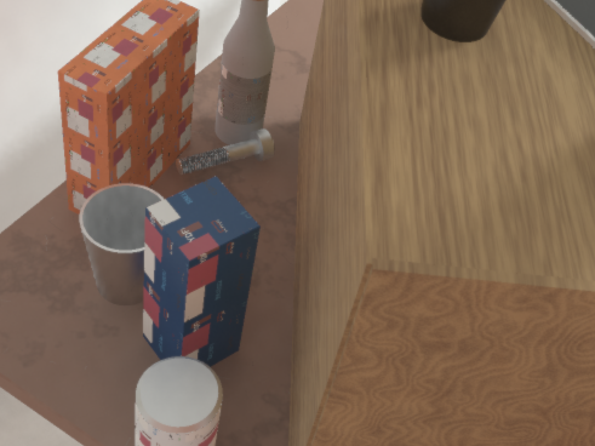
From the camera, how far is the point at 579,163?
2.078ft

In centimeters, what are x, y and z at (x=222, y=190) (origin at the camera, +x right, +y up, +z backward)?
(-6.6, 2.9, -79.6)

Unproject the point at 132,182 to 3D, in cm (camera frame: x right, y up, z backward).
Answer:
(-18.3, 4.5, -100.4)

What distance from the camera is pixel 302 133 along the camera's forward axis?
1104mm

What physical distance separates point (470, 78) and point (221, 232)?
0.248 metres

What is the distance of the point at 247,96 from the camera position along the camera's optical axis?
3.458 feet

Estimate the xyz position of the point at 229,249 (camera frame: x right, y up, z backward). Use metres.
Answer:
(-0.058, -0.022, -0.771)

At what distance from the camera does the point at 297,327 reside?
91.3 cm

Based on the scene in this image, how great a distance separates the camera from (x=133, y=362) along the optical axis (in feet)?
2.991

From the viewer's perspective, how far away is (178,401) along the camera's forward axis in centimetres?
77.0

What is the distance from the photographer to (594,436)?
715 mm

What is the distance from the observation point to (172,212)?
2.534ft

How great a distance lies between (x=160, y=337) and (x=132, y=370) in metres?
0.051

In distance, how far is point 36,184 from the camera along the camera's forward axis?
130.8cm
